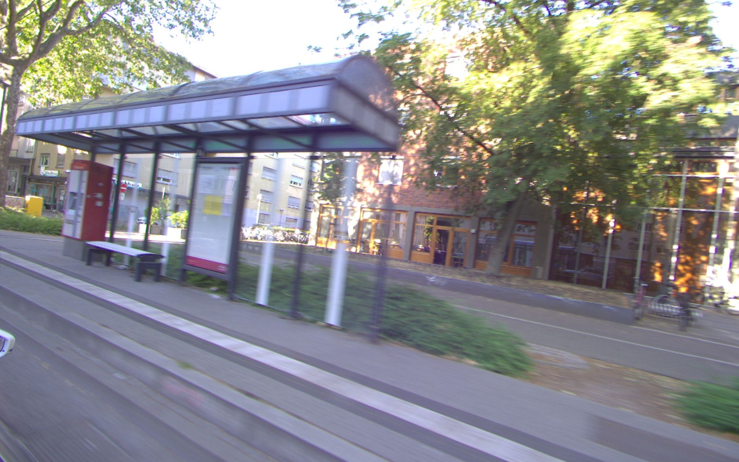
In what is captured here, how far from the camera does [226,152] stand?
240 inches

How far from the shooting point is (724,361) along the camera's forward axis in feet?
23.0

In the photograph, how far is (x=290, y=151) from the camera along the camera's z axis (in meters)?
5.38

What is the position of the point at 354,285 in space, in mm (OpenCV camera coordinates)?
(-269, 680, 6054)

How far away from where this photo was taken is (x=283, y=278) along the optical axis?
6.54 m

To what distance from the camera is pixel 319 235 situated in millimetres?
27386

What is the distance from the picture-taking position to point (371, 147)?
4760mm

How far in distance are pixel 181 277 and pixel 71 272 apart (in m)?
1.83

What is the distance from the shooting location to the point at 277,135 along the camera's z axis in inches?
220

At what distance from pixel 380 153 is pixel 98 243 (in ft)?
21.9

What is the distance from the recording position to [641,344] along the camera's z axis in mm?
7609

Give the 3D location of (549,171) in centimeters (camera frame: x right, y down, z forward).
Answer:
(507, -191, 1081)

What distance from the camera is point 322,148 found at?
5.17 metres

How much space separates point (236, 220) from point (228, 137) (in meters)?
1.37

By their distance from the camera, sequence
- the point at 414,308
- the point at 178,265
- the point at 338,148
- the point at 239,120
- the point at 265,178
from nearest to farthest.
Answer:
1. the point at 239,120
2. the point at 338,148
3. the point at 414,308
4. the point at 178,265
5. the point at 265,178

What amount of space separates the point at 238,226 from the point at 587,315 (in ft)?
30.3

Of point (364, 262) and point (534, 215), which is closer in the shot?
point (364, 262)

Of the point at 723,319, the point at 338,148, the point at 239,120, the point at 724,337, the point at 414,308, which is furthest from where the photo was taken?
the point at 723,319

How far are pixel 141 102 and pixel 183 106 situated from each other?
958mm

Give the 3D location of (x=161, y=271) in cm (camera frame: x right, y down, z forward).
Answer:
(-372, 51, 675)

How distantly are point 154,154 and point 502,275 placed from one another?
14.0 m

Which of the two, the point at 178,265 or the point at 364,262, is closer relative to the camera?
the point at 178,265

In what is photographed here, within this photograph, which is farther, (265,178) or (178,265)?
(265,178)
